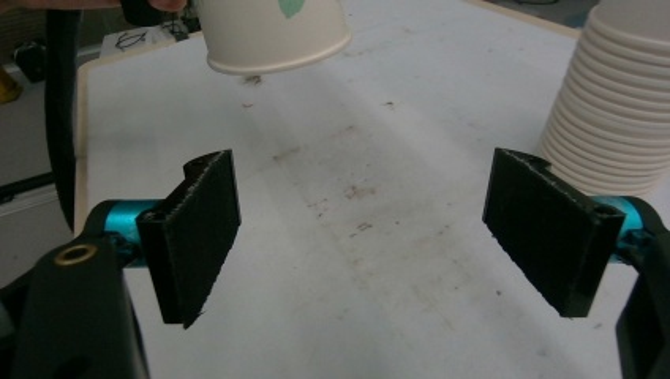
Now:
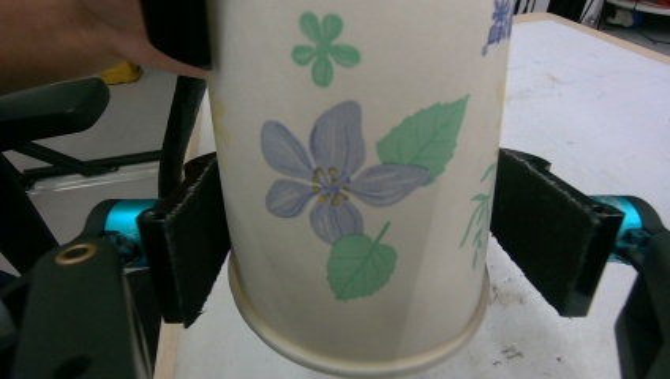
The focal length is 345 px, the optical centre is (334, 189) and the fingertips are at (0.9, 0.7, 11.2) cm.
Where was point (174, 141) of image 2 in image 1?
[60, 136]
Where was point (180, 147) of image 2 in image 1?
[69, 144]
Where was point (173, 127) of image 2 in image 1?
[52, 105]
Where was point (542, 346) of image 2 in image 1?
[386, 217]
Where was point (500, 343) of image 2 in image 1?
[356, 222]
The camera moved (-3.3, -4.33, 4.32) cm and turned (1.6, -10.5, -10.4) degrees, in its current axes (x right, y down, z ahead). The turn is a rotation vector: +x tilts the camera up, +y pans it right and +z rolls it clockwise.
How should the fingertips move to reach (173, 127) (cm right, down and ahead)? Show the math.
In image 1: (52, 105)
Lens distortion: small
Without the rotation = (52, 105) rotated by (-1.6, 10.5, 10.4) degrees = (162, 86)
Disparity in y = 86 - 127 = -41 px
Pixels from centre = 86 - 189 = -103 px
Depth = (focal length · move down - pixels from centre · move ahead) / disparity = (345 · (-4.33) - (-103) · 4.32) / (-41) = (-1493.85 - (-444.96)) / (-41) = -1048.89 / (-41) = 25.6 cm
Right of the camera ≈ -12.1 cm
Down from the camera ≈ -4.6 cm
Offset = (right, down, depth) - fingertips = (-12.1, -4.6, 25.6) - (0.9, 0.7, 11.2) = (-13.0, -5.3, 14.4) cm
Between the fingers? no
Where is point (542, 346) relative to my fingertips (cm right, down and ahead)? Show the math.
In image 1: (386, 217)
Lens distortion: small
Without the rotation = (386, 217) rotated by (-1.6, 10.5, 10.4) degrees = (446, 243)
Disparity in y = 243 - 346 = -103 px
Pixels from centre = 243 - 189 = 54 px
Depth = (focal length · move down - pixels from centre · move ahead) / disparity = (345 · (-4.33) - 54 · 4.32) / (-103) = (-1493.85 - 233.28) / (-103) = -1727.13 / (-103) = 16.8 cm
Right of the camera ≈ 10.3 cm
Down from the camera ≈ 7.7 cm
Offset = (right, down, depth) - fingertips = (10.3, 7.7, 16.8) - (0.9, 0.7, 11.2) = (9.4, 7.0, 5.6) cm
Between the fingers? no
